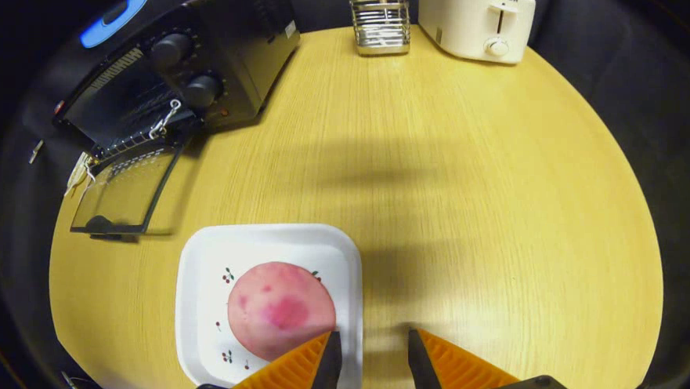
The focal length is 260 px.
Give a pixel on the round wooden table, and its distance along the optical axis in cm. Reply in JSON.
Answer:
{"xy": [460, 195], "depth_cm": 18.0}

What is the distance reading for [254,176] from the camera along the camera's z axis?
0.731ft

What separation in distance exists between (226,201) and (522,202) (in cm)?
25.1

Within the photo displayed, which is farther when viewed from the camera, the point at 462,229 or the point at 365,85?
the point at 365,85

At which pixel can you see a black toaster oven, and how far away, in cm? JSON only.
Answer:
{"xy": [193, 78], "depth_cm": 17.3}

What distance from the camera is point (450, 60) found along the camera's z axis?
27.0 centimetres

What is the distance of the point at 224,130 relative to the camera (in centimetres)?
26.4

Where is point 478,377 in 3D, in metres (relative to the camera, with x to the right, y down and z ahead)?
(0.054, 0.085, 0.068)

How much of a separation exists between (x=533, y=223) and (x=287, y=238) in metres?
0.190

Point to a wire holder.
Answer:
(381, 26)

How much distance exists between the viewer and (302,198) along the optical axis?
0.203 m

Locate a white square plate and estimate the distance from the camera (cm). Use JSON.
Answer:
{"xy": [209, 282], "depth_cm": 17.8}

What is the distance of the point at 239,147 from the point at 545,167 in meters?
0.292

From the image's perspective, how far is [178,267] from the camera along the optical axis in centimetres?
19.6

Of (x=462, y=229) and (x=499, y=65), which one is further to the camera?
(x=499, y=65)

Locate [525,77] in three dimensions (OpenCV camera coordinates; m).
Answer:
(0.227, -0.193, 0.243)

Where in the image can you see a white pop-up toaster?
(477, 16)

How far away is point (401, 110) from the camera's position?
0.228 meters

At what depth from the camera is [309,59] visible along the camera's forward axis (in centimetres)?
31.2

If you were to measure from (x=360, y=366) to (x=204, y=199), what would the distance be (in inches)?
8.40

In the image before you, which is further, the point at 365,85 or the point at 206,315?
the point at 365,85

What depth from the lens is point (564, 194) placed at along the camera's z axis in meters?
0.163
